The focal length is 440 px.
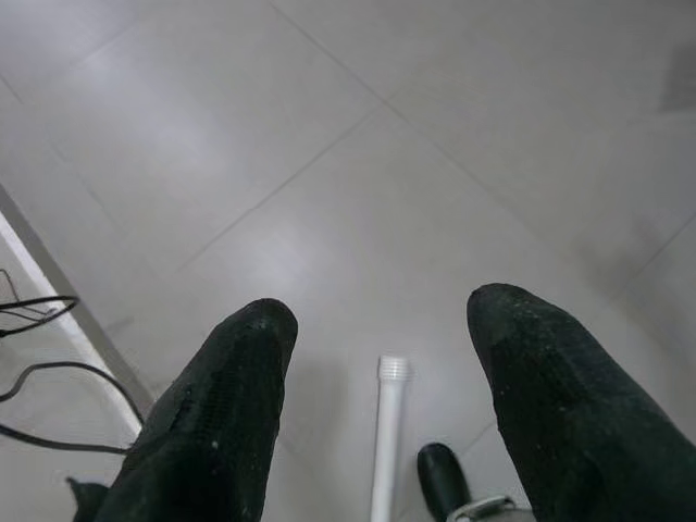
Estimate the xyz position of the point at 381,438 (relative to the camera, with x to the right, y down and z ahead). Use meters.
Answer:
(0.044, 0.270, 0.687)

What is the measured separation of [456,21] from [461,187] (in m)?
0.367

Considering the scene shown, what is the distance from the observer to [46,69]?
3.037ft

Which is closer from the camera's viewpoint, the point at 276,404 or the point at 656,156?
the point at 276,404

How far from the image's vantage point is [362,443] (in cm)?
69.7

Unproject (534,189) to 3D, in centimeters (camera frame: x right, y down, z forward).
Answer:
(34.4, -14.1, 83.4)

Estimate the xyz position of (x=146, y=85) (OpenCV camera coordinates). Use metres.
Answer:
(-0.425, -0.370, 0.905)

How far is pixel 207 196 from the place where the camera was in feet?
2.762

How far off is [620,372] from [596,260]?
856 mm

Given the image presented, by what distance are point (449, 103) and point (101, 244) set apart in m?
0.718

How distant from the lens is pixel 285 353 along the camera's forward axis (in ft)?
0.293

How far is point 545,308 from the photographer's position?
3.14 inches

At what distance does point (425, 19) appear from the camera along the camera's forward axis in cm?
91.3

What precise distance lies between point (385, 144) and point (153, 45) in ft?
1.784

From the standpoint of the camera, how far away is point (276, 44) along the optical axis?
0.915m

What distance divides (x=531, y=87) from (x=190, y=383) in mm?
959

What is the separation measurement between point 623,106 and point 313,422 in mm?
832

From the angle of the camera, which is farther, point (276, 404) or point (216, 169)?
point (216, 169)

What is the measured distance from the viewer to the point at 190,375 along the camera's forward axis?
7.1 centimetres

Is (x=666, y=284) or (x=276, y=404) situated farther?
(x=666, y=284)

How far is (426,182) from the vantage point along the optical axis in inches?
32.94
